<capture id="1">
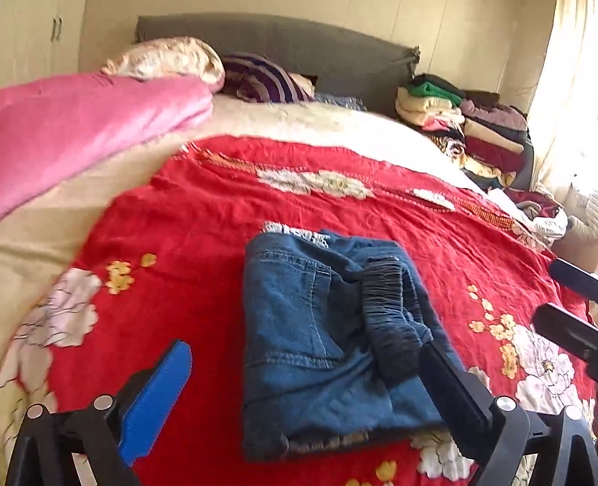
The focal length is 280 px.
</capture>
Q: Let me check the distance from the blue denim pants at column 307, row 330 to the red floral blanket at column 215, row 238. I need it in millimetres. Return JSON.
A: {"result_mm": 167}
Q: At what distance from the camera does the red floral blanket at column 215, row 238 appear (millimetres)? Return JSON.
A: {"result_mm": 301}
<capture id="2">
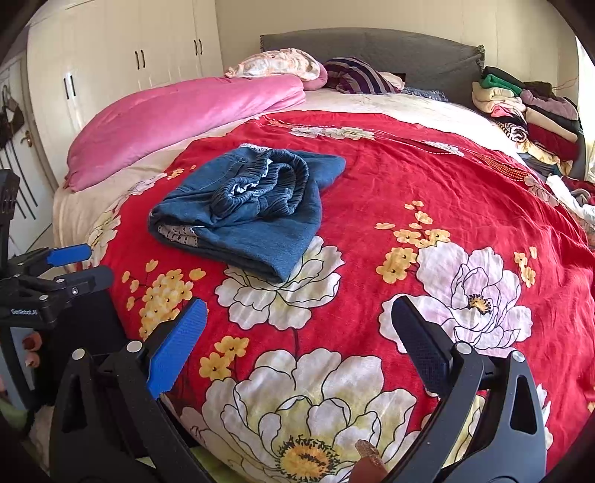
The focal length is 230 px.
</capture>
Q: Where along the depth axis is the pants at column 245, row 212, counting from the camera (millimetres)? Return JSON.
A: {"result_mm": 228}
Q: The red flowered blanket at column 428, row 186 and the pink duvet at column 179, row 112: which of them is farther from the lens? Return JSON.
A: {"result": "pink duvet"}
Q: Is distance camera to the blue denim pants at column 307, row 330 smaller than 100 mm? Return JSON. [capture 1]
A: {"result": false}
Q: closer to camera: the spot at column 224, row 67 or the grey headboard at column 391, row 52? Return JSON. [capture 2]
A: {"result": "grey headboard at column 391, row 52"}
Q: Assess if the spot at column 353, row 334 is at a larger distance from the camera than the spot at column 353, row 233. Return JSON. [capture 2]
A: {"result": false}
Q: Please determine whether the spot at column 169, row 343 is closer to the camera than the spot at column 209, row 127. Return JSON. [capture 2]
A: {"result": true}
